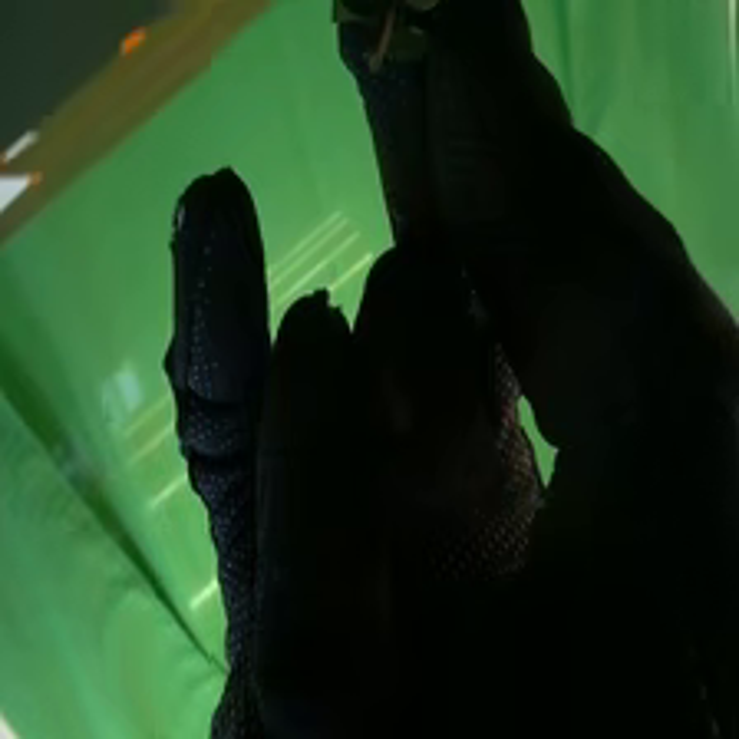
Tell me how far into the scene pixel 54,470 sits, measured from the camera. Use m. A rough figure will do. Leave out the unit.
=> 0.79
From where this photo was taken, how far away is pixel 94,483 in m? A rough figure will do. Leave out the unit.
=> 0.82
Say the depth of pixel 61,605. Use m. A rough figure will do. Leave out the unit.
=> 0.84
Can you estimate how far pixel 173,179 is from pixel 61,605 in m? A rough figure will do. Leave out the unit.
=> 0.61
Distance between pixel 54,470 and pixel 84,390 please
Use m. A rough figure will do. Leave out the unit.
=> 0.12
